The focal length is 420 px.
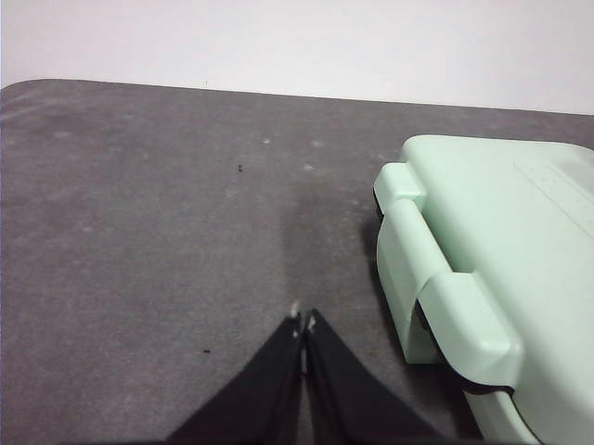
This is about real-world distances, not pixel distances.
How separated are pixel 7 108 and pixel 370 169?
0.463 metres

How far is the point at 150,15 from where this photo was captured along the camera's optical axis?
608 millimetres

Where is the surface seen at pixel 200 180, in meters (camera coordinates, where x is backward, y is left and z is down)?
(-0.423, 0.104, -0.043)

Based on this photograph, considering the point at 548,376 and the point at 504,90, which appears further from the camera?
the point at 504,90

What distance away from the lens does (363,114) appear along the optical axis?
0.641 metres

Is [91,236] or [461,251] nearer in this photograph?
[461,251]

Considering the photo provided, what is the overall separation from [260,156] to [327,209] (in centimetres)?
13.1

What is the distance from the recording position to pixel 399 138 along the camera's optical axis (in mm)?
568

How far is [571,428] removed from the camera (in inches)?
6.02

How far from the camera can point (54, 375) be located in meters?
0.228

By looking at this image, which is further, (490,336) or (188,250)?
(188,250)

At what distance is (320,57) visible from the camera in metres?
0.659

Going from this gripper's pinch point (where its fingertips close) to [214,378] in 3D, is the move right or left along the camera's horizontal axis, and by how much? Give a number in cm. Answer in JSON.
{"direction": "left", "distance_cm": 5.0}

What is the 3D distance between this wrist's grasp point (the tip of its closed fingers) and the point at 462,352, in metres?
0.091

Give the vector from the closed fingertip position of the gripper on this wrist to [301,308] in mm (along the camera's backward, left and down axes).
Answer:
(-163, 3, 28)

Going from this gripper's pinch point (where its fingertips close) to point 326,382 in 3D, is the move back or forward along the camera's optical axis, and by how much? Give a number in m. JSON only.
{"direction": "back", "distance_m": 0.039}

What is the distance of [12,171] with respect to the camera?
1.330ft

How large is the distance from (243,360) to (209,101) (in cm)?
47.8

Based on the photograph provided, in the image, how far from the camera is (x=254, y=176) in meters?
0.441

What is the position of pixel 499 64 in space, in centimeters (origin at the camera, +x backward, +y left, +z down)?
(-68.4, -31.6, -25.6)

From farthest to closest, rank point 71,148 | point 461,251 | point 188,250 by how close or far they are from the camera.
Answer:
point 71,148 > point 188,250 > point 461,251

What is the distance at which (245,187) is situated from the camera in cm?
41.8

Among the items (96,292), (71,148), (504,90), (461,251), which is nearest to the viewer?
(461,251)

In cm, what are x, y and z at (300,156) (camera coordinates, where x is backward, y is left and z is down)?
(-49.5, 0.4, -7.9)

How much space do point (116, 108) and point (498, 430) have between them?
568 mm

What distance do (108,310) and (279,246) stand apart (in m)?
0.133

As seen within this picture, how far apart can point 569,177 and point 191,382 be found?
0.910 feet
